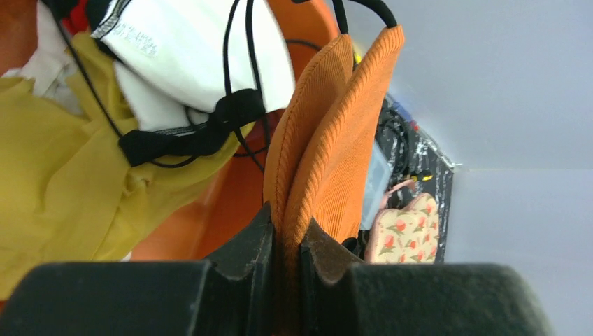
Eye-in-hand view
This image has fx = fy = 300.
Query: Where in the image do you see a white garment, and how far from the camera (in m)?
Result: [189, 49], 0.218 meters
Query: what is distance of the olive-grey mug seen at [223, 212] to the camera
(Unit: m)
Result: I don't see the olive-grey mug anywhere in the frame.
